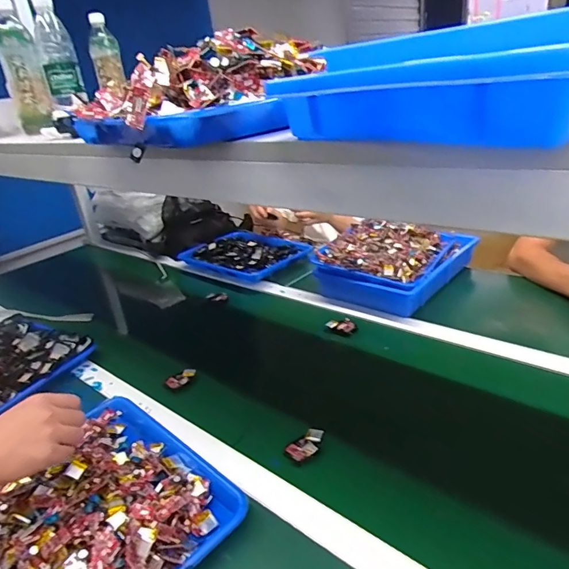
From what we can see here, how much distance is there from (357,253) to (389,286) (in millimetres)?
125

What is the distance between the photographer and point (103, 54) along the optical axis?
0.88 meters

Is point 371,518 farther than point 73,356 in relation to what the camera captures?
No

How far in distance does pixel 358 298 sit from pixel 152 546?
583 millimetres

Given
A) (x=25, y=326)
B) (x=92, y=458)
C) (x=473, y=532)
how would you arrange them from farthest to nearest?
(x=25, y=326)
(x=92, y=458)
(x=473, y=532)

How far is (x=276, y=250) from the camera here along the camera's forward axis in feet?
3.81

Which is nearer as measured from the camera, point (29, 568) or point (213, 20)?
point (29, 568)

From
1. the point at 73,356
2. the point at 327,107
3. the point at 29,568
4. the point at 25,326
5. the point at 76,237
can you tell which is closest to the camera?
the point at 327,107

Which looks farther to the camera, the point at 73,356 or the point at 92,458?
the point at 73,356

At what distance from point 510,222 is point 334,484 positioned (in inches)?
16.42

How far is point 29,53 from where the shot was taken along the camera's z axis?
0.74m

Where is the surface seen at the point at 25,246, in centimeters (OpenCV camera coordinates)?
(-112.3, -16.5, 189.9)

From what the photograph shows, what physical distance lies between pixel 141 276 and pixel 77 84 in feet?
2.56

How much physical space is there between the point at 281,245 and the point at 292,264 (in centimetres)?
8.8

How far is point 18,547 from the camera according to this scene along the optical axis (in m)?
0.46

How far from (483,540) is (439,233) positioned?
2.176 ft

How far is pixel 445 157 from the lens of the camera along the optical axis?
25.4cm

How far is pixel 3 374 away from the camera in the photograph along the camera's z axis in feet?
2.53

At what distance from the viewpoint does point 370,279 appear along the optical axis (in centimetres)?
87.2

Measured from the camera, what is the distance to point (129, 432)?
2.131 ft

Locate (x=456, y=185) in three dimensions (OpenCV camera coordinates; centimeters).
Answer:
(10.2, -5.9, 26.1)

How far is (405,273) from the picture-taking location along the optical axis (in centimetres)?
85.9

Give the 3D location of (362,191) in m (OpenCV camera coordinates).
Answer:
(0.056, -0.066, 0.312)
